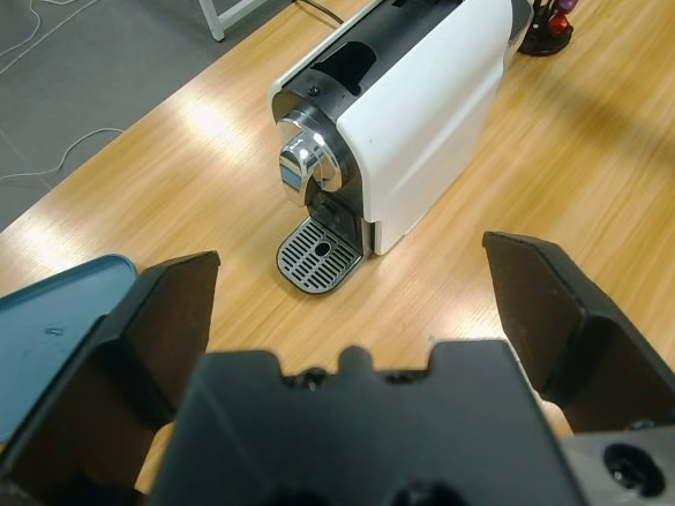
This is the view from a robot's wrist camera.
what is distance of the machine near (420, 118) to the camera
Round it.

26 cm.

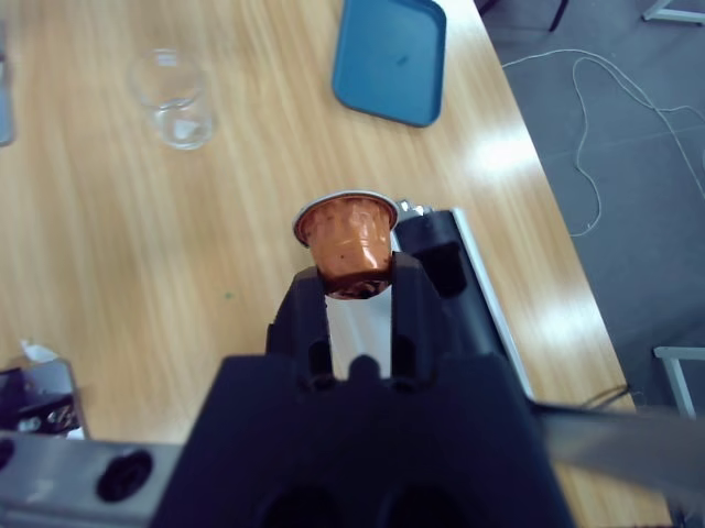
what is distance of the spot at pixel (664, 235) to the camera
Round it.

165 cm.

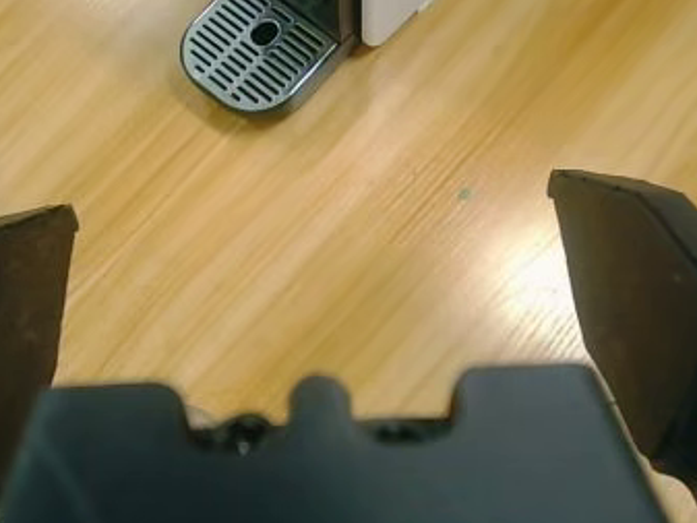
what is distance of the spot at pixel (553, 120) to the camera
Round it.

39 cm.

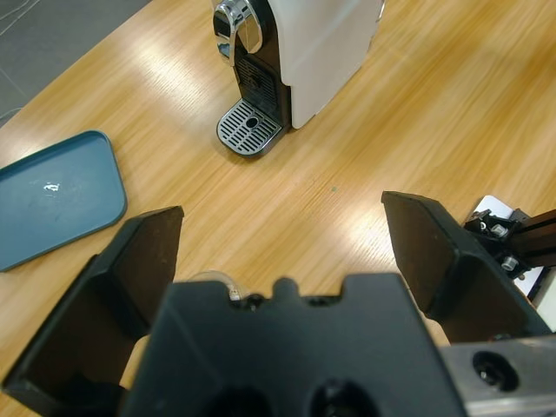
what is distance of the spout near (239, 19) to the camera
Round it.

24 cm.

